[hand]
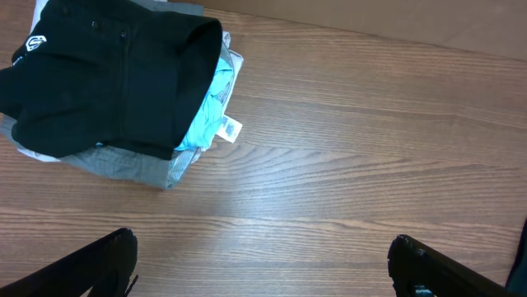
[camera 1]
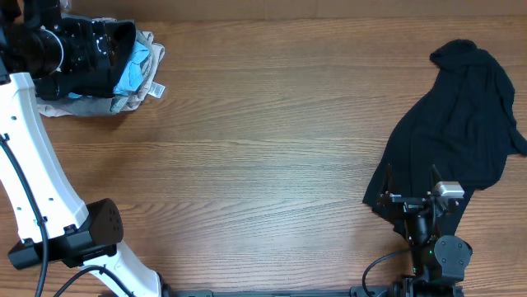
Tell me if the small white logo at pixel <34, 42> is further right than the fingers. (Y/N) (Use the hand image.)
N
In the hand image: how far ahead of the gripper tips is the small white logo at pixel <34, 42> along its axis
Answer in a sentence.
The approach depth from the fingertips to the small white logo at pixel <34, 42> is about 0.253 metres.
